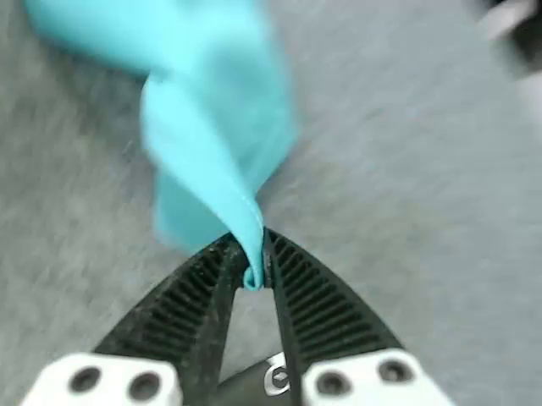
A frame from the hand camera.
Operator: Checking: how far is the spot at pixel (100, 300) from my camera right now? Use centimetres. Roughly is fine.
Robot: approximately 29 cm
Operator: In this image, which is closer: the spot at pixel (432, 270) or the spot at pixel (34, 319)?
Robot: the spot at pixel (34, 319)
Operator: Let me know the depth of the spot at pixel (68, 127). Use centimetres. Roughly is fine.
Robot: approximately 28 cm
